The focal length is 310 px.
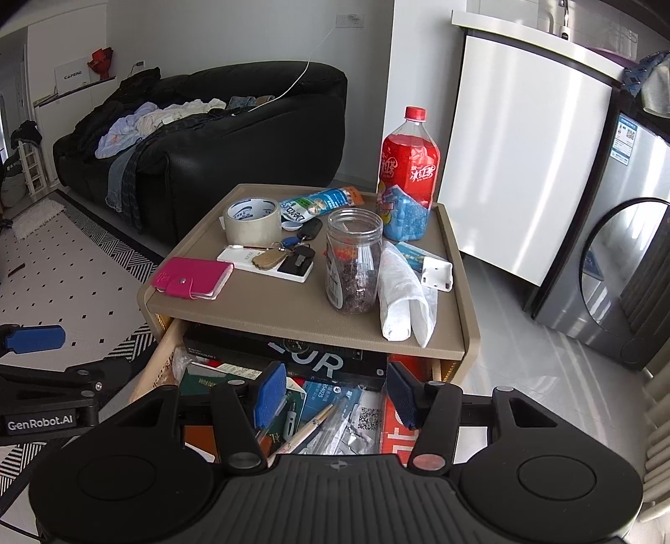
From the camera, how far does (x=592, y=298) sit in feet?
2.552

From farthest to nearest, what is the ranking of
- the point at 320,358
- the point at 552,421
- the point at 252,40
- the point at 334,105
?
the point at 252,40 → the point at 334,105 → the point at 320,358 → the point at 552,421

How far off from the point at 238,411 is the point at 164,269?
0.393 meters

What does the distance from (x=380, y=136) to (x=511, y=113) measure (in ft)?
3.054

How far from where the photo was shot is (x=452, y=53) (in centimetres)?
73.1

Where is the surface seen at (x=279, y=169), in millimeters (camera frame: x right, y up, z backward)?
(-223, 512, -1156)

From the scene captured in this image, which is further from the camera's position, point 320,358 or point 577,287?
point 577,287

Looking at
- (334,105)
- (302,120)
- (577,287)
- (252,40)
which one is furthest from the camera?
(252,40)

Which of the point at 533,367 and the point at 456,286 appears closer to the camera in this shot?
the point at 456,286

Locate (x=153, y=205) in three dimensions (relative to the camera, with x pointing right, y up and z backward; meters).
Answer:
(-0.690, 0.348, -0.997)

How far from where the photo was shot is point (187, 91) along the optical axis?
1574 mm

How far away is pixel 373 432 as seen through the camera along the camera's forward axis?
1.183ft

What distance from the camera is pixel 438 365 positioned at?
0.386 m

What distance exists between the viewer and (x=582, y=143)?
598 millimetres

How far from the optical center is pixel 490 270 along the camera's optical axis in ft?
3.955

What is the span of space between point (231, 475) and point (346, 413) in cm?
33.9

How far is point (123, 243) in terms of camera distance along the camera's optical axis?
1260 mm

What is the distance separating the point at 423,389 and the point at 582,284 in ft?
3.352

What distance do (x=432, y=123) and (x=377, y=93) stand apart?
25.34 inches

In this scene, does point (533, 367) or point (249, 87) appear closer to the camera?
point (533, 367)

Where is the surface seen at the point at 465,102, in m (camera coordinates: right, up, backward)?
(0.385, 0.584, -0.741)

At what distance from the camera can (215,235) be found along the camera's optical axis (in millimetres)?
497

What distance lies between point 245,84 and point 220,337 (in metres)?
1.597
